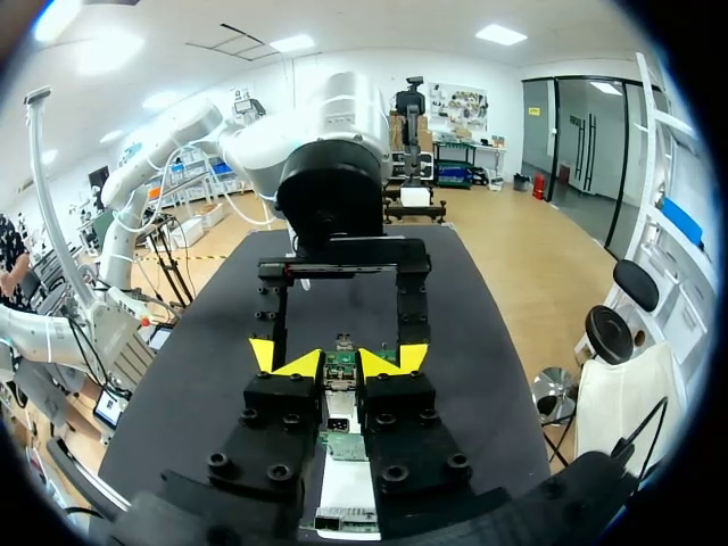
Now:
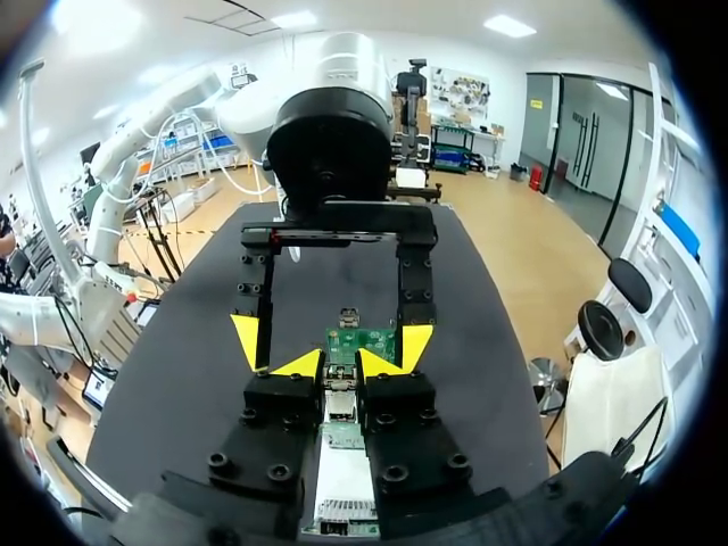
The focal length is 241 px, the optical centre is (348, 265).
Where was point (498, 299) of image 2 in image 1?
[498, 314]
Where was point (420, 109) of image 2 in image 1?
[420, 127]
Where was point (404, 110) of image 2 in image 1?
[405, 130]
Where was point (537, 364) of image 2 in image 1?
[548, 374]
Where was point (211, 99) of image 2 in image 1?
[214, 133]
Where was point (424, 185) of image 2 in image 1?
[429, 204]
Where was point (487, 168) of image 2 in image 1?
[490, 181]
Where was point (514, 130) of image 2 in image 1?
[514, 140]
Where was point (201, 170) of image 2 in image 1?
[209, 195]
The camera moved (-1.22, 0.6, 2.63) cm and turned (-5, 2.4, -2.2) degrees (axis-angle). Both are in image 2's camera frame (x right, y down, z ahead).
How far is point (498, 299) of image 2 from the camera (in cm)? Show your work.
Match in image 1: (498, 314)
Lens distortion: too large to triangulate
Estimated depth ≈ 38.4 cm
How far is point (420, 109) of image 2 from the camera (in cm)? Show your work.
Match in image 1: (420, 127)
Lens distortion: too large to triangulate
Estimated depth ≈ 258.5 cm
